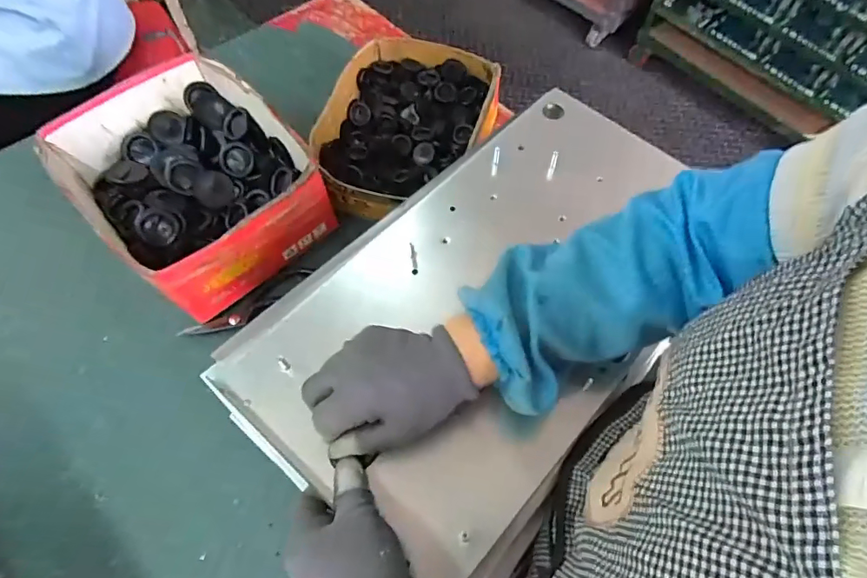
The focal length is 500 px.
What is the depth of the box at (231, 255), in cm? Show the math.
Opposite edges: (116, 85), (264, 283)
Real span ≈ 28.4 cm
Apparent span = sqrt((264 - 116)^2 + (283 - 85)^2) = 247 px
Depth = focal length * real span / apparent span = 500 * 28.4 / 247 = 57.5 cm
